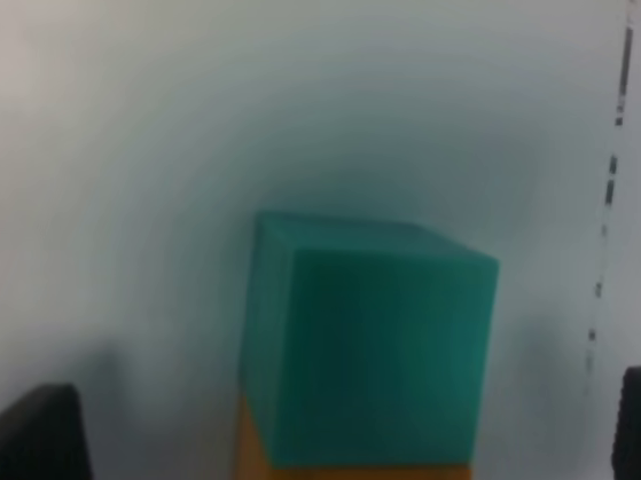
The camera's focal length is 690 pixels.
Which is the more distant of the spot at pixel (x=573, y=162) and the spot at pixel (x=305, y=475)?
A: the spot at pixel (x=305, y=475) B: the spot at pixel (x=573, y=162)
B
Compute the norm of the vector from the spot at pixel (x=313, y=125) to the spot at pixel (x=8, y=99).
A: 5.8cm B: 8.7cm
A
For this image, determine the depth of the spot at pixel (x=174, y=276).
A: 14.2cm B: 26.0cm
A
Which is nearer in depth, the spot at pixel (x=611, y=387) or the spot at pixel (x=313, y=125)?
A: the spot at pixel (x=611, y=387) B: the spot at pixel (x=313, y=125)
B
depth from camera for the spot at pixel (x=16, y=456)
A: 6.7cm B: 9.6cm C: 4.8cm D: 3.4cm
B
